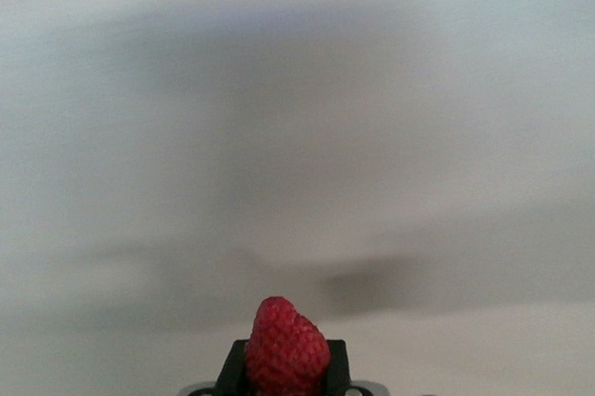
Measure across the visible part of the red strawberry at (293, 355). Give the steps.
True span ≈ 2.7 cm
Opposite edges: (245, 355), (329, 355)
Span in the image = 329 - 245 = 84 px
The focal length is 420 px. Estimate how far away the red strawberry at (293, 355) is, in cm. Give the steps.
Distance from the camera = focal length × true span / span in the image = 420 × 2.7 / 84 = 13.5 cm
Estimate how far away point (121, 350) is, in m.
0.22
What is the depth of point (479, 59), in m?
0.14
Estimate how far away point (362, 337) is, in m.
0.20
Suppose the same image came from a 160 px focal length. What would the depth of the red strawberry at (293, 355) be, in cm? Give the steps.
Distance from the camera = focal length × true span / span in the image = 160 × 2.7 / 84 = 5.1 cm
